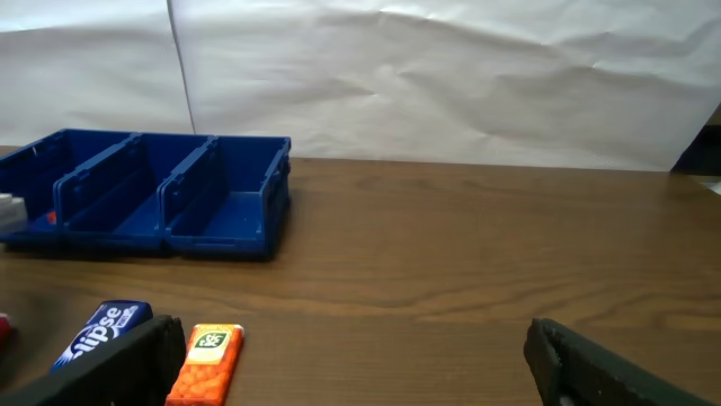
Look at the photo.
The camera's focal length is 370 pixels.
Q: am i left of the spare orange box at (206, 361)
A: no
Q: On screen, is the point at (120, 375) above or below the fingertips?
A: below
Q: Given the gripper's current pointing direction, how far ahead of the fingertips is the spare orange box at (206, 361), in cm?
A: 10.1 cm
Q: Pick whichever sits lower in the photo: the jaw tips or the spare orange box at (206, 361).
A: the spare orange box at (206, 361)
